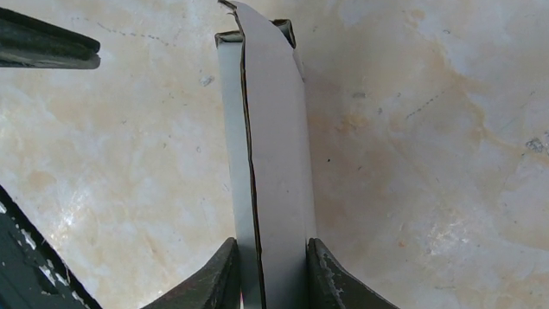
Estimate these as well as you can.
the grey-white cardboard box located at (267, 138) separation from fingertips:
5cm
